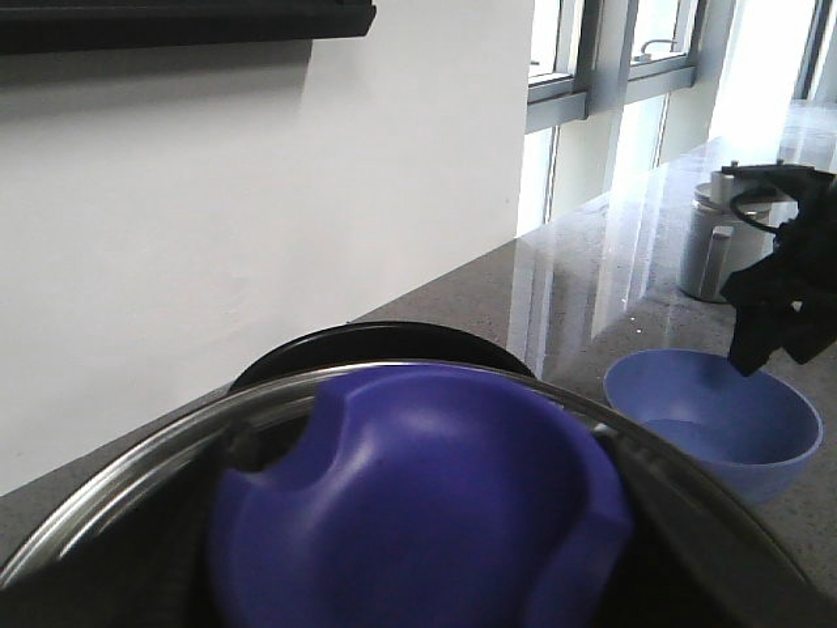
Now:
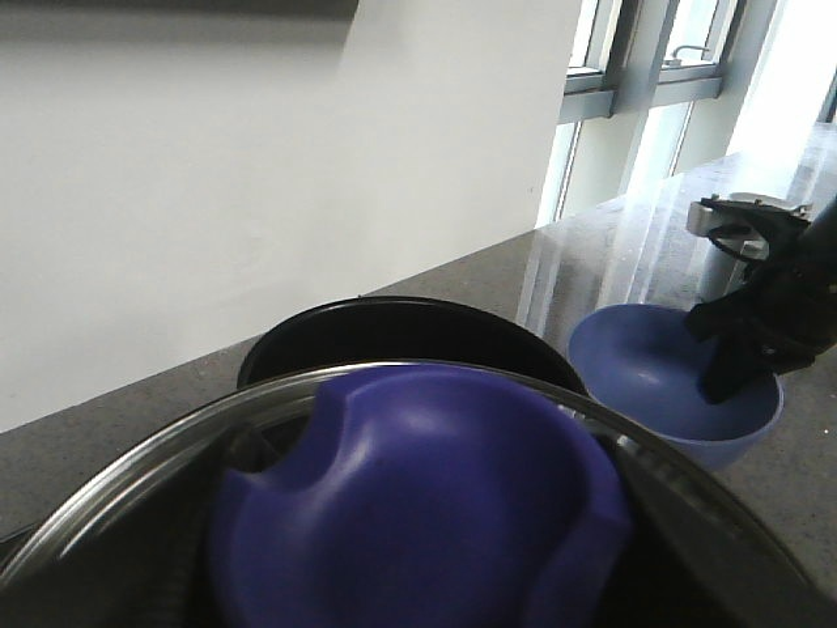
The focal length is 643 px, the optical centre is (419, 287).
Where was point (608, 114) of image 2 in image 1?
[583, 116]
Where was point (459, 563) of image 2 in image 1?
moved
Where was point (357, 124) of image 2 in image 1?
[326, 159]
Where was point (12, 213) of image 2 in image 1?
[2, 282]
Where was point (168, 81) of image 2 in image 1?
[137, 142]
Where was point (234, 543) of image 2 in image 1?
on the gripper
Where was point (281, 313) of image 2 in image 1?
[269, 346]
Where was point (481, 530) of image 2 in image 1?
moved
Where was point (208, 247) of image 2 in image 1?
[193, 293]
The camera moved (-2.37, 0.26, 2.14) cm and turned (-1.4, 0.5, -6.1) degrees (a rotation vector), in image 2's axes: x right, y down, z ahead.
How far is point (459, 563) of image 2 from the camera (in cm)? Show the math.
In image 1: it moved, so can't triangulate
Estimated depth ~ 8.6 cm
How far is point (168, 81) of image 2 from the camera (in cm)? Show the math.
In image 1: (137, 142)
Lens distortion: small
With the camera's turn undone = (137, 142) rotated by (1.4, -0.5, 6.1) degrees = (147, 95)
Parallax in x = 147 - 168 = -21 px
Pixels from centre = 147 - 419 = -272 px
Depth = (focal length * move right - pixels from centre * move ahead) / parallax = (643 * (-2.37) - (-272) * 2.14) / (-21) = (-1523.91 - (-582.08)) / (-21) = -941.83 / (-21) = 44.8 cm
